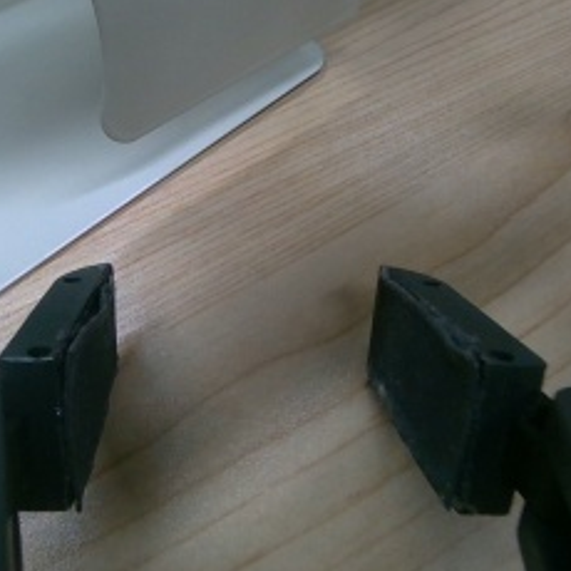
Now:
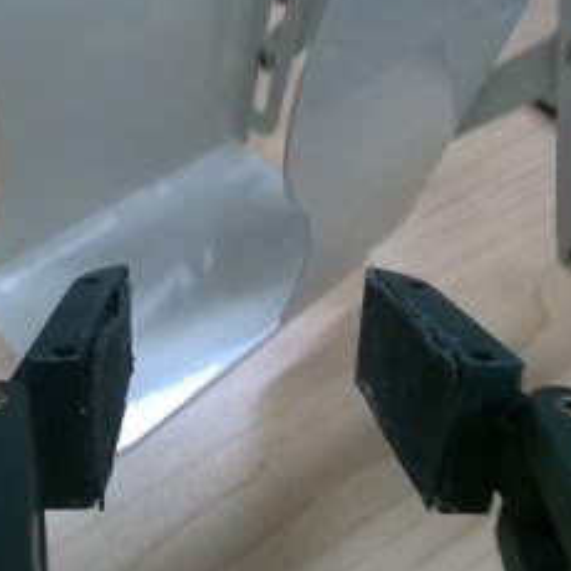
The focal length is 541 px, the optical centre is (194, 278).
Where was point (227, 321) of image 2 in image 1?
[101, 169]
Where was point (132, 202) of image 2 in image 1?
out of view
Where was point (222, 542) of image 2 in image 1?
hidden
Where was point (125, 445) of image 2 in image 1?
out of view
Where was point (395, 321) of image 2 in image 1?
on the gripper
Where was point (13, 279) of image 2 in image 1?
out of view
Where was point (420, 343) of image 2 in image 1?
on the gripper
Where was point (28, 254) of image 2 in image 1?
out of view
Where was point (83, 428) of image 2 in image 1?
on the gripper
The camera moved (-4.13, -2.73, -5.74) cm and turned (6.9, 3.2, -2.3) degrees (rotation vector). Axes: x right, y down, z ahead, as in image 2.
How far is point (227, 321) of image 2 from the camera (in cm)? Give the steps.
Match in image 1: (101, 169)
Lens distortion: small
Without the rotation = (101, 169) rotated by (-6.9, -3.2, 2.3) degrees = (75, 230)
Disparity in x = 75 − 227 = -152 px
Pixels from centre = 75 − 194 = -119 px
Depth = (focal length × move right − pixels from centre × move ahead) ÷ disparity = (541 × (-4.13) − (-119) × (-5.74)) ÷ (-152) = (-2234.33 − 683.06) ÷ (-152) = -2917.39 ÷ (-152) = 19.2 cm
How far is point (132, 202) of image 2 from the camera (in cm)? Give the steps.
Match in image 1: out of view, so can't triangulate
Estimated depth ≈ 22.5 cm
